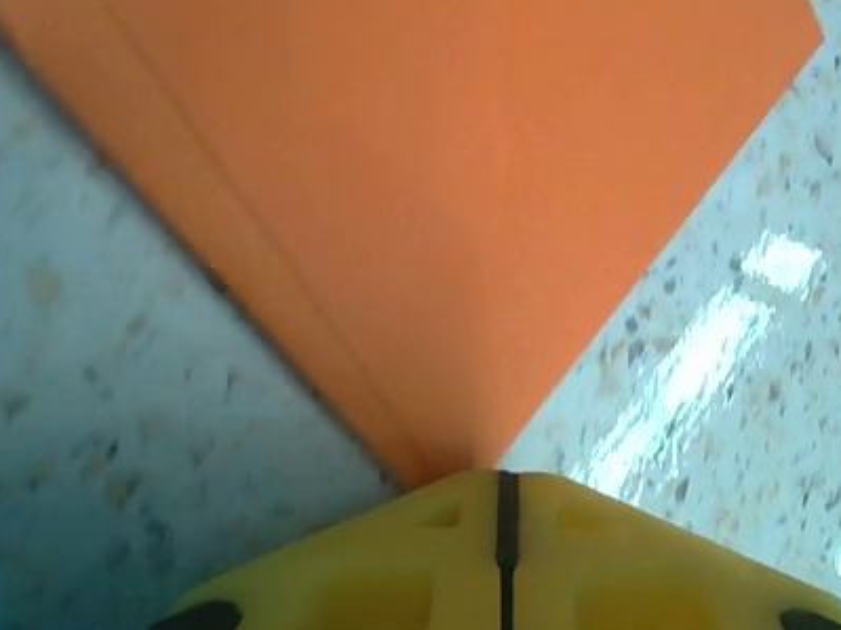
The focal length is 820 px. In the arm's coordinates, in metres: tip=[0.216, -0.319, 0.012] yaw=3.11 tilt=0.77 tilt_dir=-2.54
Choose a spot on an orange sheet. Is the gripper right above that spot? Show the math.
Orange sheet: pixel (420, 1)
Where the gripper would land: (490, 507)
Error right in the picture ≈ -0.011 m
Error up in the picture ≈ 0.058 m
Picture right, in the arm's axes = (cos(yaw), sin(yaw)) = (cos(3.11), sin(3.11)) = (-1.000, 0.032)
Picture up, in the arm's axes = (-sin(yaw), cos(yaw)) = (-0.032, -1.000)
Move = error right × picture right + error up × picture up = -0.011 × (-1.000, 0.032) + 0.058 × (-0.032, -1.000) = (0.009, -0.058) m
Goal = tip + move = (0.216, -0.319) + (0.009, -0.058) = (0.225, -0.377) m
Distance to move = √(0.009² + (-0.058)²) = 0.059 m
Lined up (within 0.02 m)? 0.059 ≥ 0.02, so no
